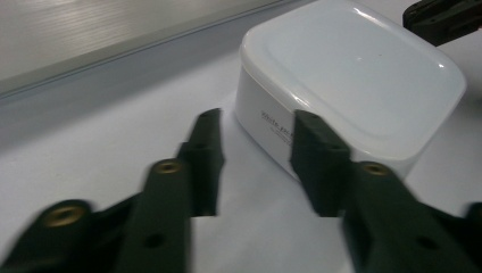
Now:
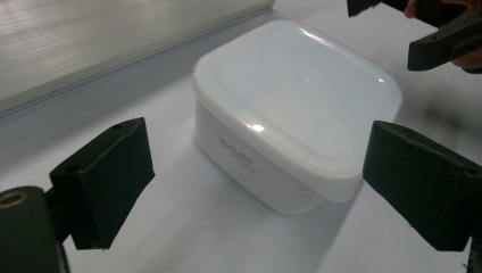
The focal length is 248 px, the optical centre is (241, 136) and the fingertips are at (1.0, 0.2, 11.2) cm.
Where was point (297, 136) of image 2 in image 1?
[345, 113]
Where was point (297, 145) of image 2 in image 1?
[345, 121]
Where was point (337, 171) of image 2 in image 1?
[385, 151]
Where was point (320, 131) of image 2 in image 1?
[369, 111]
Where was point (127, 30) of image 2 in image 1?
[176, 4]
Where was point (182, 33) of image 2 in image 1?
[227, 11]
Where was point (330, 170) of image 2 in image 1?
[378, 149]
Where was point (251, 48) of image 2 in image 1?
[301, 23]
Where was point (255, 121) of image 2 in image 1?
[303, 93]
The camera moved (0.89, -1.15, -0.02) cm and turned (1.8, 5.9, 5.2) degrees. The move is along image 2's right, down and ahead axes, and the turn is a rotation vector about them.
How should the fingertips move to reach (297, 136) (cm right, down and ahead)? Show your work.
Same point in image 1: (345, 113)
Lens distortion: small
Without the rotation = (345, 113) rotated by (-1.8, -5.9, -5.2) degrees = (314, 114)
Disparity in y = 114 - 136 = -22 px
Pixels from centre = 114 - 136 = -22 px
Depth = (focal length × move down - pixels from centre × move ahead) / disparity = (248 × (-1.15) - (-22) × (-0.02)) / (-22) = (-285.2 - 0.44) / (-22) = -285.64 / (-22) = 13.0 cm
Right of the camera = (x - centre x) × depth / focal length = (297 - 241) × 13.0 / 248 = 2.9 cm
Down from the camera = (y - centre y) × depth / focal length = (136 - 136) × 13.0 / 248 = 0.0 cm
From the fingertips = (right, down, depth) - fingertips = (2.9, 0.0, 13.0) - (1.0, 0.2, 11.2) = (1.9, -0.2, 1.8) cm
Would the fingertips close on that exact spot? no
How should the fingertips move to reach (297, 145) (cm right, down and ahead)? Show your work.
Same point in image 1: (345, 121)
Lens distortion: small
Without the rotation = (345, 121) rotated by (-1.8, -5.9, -5.2) degrees = (315, 121)
Disparity in y = 121 - 145 = -24 px
Pixels from centre = 121 - 136 = -15 px
Depth = (focal length × move down - pixels from centre × move ahead) / disparity = (248 × (-1.15) - (-15) × (-0.02)) / (-24) = (-285.2 - 0.3) / (-24) = -285.5 / (-24) = 11.9 cm
Right of the camera = (x - centre x) × depth / focal length = (297 - 241) × 11.9 / 248 = 2.7 cm
Down from the camera = (y - centre y) × depth / focal length = (145 - 136) × 11.9 / 248 = 0.4 cm
From the fingertips = (right, down, depth) - fingertips = (2.7, 0.4, 11.9) - (1.0, 0.2, 11.2) = (1.7, 0.2, 0.7) cm
Would the fingertips close on that exact spot? maybe
